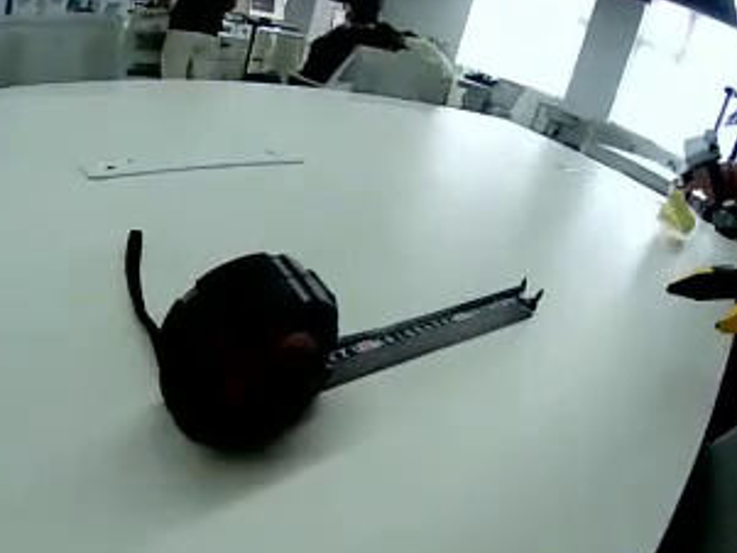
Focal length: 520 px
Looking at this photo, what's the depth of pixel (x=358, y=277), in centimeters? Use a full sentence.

Pixel (x=358, y=277) sits 43.4 cm from the camera.

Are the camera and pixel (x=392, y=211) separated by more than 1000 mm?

No

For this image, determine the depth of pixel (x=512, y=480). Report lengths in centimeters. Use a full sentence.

From the viewpoint of this photo, pixel (x=512, y=480) is 26.8 cm away.

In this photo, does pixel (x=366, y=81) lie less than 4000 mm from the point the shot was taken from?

Yes

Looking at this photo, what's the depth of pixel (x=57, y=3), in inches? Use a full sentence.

From where the picture was taken, pixel (x=57, y=3) is about 163.4 in away.

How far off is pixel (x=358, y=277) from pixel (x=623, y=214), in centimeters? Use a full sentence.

Pixel (x=623, y=214) and pixel (x=358, y=277) are 89.5 cm apart.

